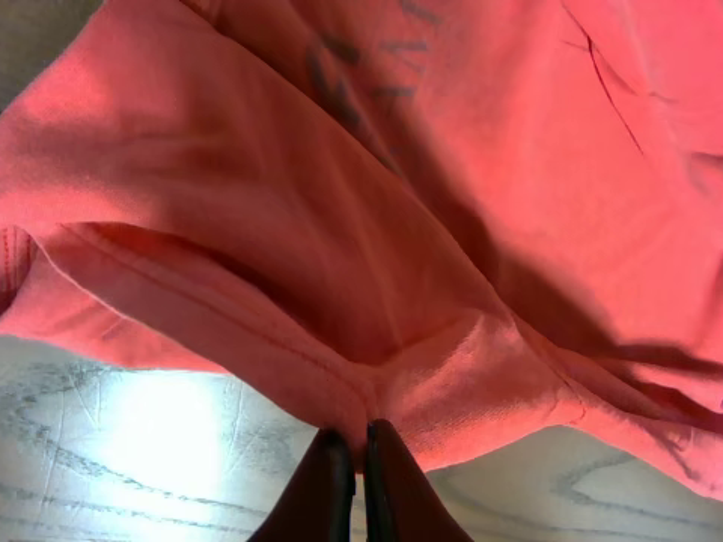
**Question:** Tell me the distance from the viewpoint to point column 311, row 473. In centimetres, please.
**Answer:** 7.1

**Question:** Tell me the distance from the viewpoint to point column 360, row 348. In centimetres, please.
**Answer:** 18.2

**Question:** Tell me the distance from the viewpoint to point column 518, row 65. In centimetres, please.
**Answer:** 21.7

**Question:** Tell me the distance from the viewpoint to point column 451, row 475. In centimetres, please.
**Answer:** 27.7

**Question:** Tell me the distance from the viewpoint to point column 121, row 127. In centimetres, please.
**Answer:** 15.0

**Question:** Tell me the distance from the viewpoint to point column 5, row 518. In centimetres, please.
**Answer:** 20.6

**Question:** Along the viewing direction, how far away is point column 350, row 190 in centimetres?
**Answer:** 19.0

